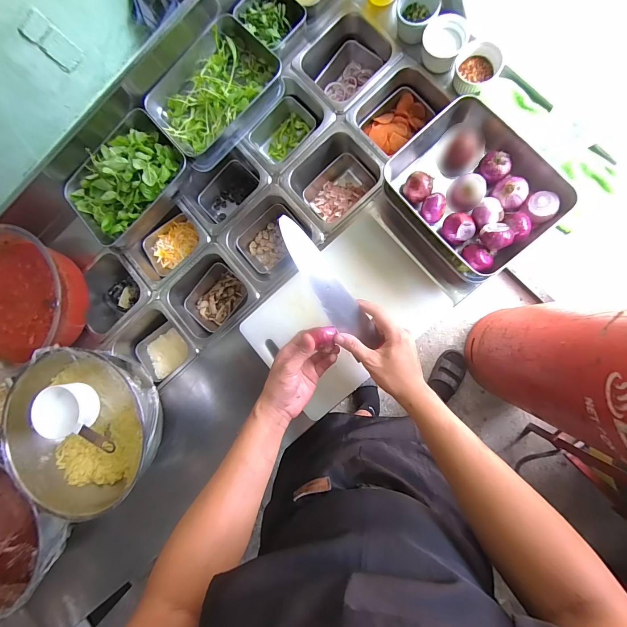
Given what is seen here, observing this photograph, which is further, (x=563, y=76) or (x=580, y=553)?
(x=563, y=76)

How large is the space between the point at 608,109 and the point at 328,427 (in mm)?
1186

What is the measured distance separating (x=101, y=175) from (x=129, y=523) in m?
0.817

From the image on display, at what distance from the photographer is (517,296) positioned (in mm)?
1280

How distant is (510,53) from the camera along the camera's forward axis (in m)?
0.979

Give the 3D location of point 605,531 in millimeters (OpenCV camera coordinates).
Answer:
(1313, 980, 1417)

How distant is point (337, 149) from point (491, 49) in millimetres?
310

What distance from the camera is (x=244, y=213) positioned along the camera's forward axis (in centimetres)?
66.2

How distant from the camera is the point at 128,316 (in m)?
0.705

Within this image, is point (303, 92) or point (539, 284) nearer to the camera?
point (303, 92)

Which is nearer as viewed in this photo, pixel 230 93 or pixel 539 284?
pixel 230 93

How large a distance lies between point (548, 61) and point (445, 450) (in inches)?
46.87

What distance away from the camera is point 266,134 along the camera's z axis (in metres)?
0.741

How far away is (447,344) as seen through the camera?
134.4 centimetres

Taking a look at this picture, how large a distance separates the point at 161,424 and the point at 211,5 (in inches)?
33.71

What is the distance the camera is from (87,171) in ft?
2.270

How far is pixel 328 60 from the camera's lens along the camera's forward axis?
0.672 metres

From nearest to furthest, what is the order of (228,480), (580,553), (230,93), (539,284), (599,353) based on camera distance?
1. (580,553)
2. (228,480)
3. (599,353)
4. (230,93)
5. (539,284)

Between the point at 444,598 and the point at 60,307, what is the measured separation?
740 millimetres

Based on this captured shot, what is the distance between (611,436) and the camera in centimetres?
56.0

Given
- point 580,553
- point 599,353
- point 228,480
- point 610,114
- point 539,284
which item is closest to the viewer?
point 580,553

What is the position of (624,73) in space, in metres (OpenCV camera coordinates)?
(0.823, -0.634, 0.833)

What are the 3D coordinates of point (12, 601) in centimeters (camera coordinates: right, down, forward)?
(-57.7, 55.2, 60.4)
